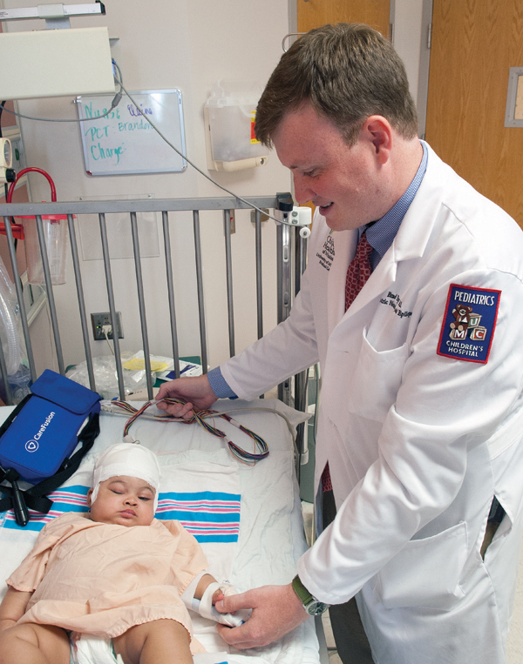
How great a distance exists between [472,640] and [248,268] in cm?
234

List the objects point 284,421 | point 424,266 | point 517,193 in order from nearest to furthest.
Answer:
point 424,266 < point 284,421 < point 517,193

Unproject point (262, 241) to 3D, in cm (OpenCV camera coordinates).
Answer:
(1, -53, 317)

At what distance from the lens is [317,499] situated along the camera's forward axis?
4.46 ft

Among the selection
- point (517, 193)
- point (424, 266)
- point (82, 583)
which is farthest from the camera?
point (517, 193)

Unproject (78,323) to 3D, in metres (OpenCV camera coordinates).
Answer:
(-0.96, -0.05, 2.88)

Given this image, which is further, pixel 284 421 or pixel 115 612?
pixel 284 421

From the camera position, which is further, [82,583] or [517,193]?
[517,193]

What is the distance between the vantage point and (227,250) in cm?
172

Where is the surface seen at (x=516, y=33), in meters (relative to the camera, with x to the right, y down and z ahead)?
(1.19, -1.40, 2.55)

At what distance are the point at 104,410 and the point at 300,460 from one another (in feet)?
2.23

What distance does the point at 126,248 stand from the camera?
9.20 feet

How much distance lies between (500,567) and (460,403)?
16.4 inches

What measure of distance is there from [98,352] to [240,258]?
94cm

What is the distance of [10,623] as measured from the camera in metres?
1.10

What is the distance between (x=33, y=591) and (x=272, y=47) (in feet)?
8.90

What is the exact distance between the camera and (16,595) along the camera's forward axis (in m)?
1.15

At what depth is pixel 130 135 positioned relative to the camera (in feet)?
8.63

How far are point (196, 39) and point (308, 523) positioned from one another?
2.25 meters

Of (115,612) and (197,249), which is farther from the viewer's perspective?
(197,249)

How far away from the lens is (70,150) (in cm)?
262

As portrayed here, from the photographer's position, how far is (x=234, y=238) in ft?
10.1

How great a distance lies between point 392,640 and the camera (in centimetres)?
109
